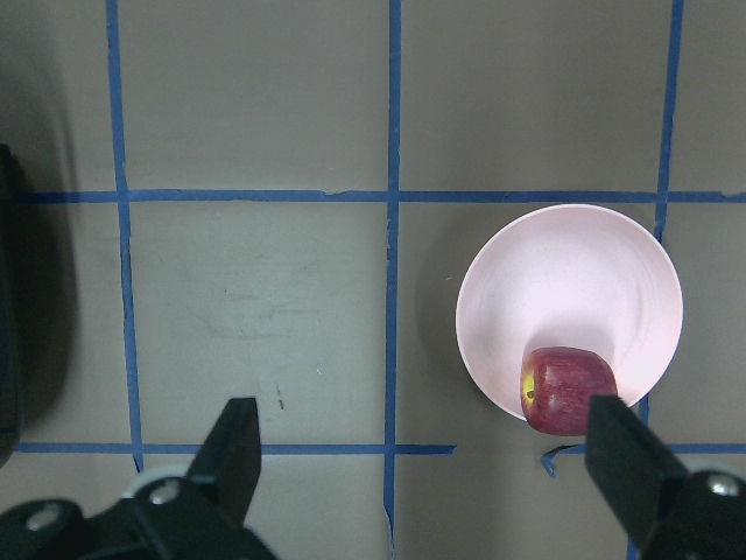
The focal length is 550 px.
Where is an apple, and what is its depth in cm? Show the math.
Location: (567, 390)
Opposite edges: (521, 391), (617, 391)
Size in pixels = 617 − 521 = 96 px
Actual size ≈ 7.5 cm
Distance = focal length × actual size / size in pixels = 550 × 7.5 / 96 = 43.0 cm
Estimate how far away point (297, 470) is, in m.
0.519
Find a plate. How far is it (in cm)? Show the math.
Location: (571, 281)
Opposite edges: (456, 324), (681, 292)
Size in pixels = √((681 − 456)² + (324 − 292)²) = 227 px
Actual size ≈ 19.7 cm
Distance = focal length × actual size / size in pixels = 550 × 19.7 / 227 = 47.7 cm
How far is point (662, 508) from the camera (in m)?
0.106
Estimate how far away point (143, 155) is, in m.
0.476
